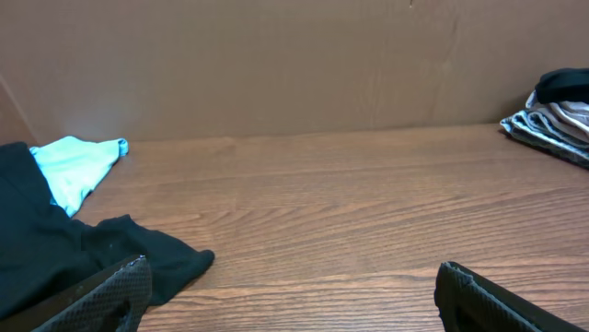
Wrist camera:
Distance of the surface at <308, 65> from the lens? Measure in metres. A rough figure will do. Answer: It's roughly 0.55 metres from the lens.
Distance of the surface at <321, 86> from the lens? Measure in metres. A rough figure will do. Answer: It's roughly 0.58 metres from the lens.
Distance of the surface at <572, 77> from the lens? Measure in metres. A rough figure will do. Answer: It's roughly 0.49 metres from the lens.
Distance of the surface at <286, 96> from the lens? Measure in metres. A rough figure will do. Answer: It's roughly 0.58 metres from the lens.
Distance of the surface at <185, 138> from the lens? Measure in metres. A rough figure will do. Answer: It's roughly 0.60 metres from the lens.
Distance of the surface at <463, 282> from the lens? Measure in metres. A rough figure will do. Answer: It's roughly 0.08 metres from the lens.
